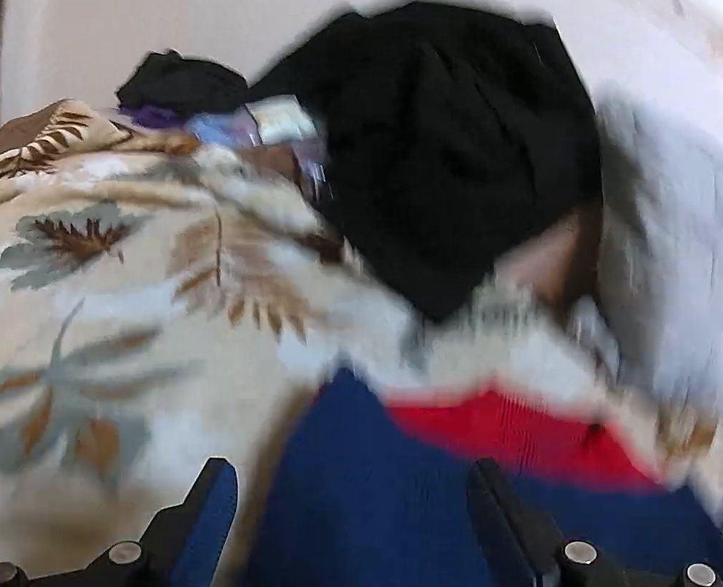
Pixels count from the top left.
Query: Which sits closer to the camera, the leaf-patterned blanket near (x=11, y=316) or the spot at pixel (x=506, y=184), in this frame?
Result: The leaf-patterned blanket near (x=11, y=316)
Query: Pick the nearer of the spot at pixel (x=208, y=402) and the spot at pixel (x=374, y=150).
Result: The spot at pixel (x=208, y=402)
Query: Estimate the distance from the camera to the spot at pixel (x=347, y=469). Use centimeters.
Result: 22 cm
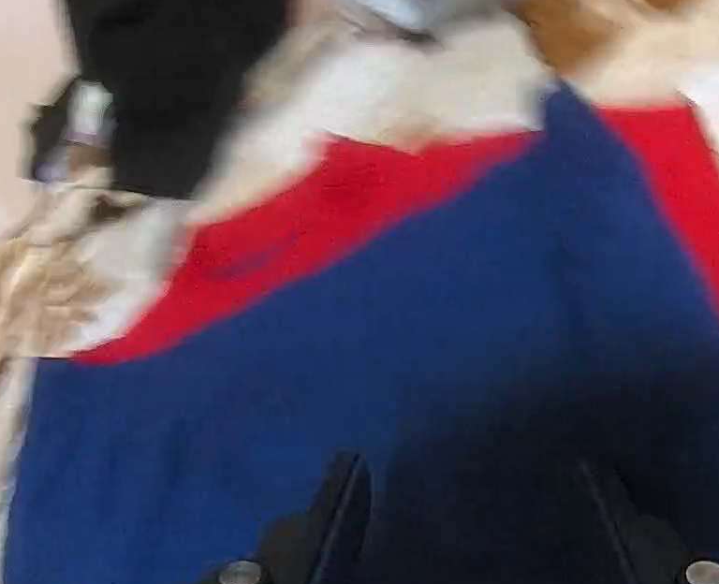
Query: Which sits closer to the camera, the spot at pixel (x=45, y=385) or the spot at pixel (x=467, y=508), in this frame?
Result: The spot at pixel (x=467, y=508)
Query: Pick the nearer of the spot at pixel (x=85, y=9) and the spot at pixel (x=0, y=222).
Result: The spot at pixel (x=85, y=9)
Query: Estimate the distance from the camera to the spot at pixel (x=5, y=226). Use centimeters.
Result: 116 cm
